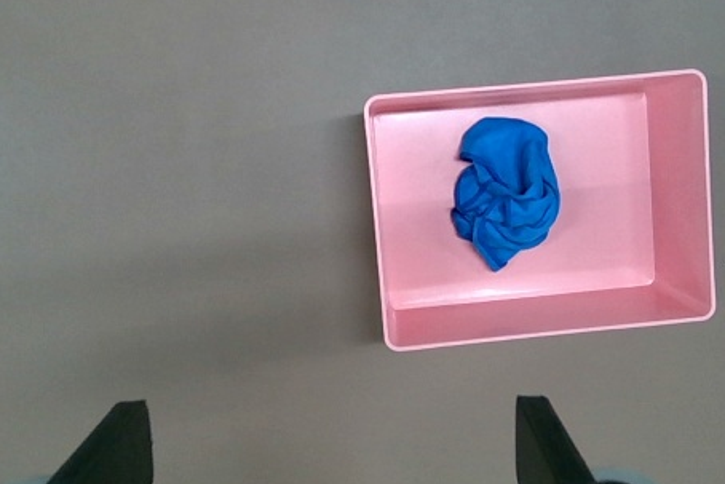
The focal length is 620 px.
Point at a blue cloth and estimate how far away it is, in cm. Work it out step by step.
Location: (507, 190)
Endpoints: (498, 269), (517, 120)
Size in pixels = sqrt((517 - 498)^2 + (269 - 120)^2) = 150 px
Real size: about 15.7 cm
Depth = focal length * real size / size in pixels = 620 * 15.7 / 150 = 64.9 cm
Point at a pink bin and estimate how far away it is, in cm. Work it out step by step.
Location: (623, 261)
Endpoints: (376, 224), (709, 196)
Size in pixels = sqrt((709 - 376)^2 + (224 - 196)^2) = 334 px
Real size: about 33.1 cm
Depth = focal length * real size / size in pixels = 620 * 33.1 / 334 = 61.4 cm
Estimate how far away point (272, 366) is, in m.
0.680
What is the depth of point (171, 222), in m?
0.663
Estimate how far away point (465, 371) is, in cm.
68.6
